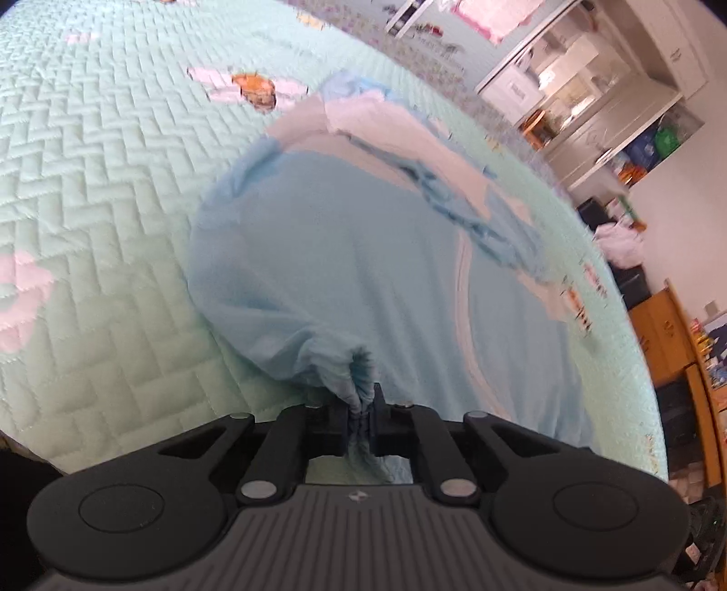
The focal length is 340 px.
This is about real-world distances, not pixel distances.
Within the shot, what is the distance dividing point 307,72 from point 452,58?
7.004 ft

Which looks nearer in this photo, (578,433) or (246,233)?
(246,233)

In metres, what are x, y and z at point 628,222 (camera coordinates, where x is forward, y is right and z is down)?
(1.764, 1.914, -0.606)

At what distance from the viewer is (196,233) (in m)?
0.16

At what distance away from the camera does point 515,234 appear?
16.17 inches

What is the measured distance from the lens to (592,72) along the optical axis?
3215mm

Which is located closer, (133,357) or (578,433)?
(133,357)

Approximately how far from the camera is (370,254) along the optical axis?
22.7cm

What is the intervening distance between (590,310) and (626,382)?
0.18 meters

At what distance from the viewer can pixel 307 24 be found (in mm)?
546

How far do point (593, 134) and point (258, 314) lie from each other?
3.37 meters

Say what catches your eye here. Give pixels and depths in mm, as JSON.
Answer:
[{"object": "mint quilted bedspread", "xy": [105, 191], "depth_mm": 143}, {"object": "light blue garment", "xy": [345, 272], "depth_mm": 207}]

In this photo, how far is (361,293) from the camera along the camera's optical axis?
0.673 ft

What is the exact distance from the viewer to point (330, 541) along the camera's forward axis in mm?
48

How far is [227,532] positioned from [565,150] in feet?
11.59

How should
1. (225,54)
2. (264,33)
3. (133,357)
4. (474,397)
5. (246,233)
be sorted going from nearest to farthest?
1. (133,357)
2. (246,233)
3. (474,397)
4. (225,54)
5. (264,33)

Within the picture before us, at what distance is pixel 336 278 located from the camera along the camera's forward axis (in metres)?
0.20

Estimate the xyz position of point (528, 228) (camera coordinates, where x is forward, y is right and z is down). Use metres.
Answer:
(0.452, 0.255, -0.119)
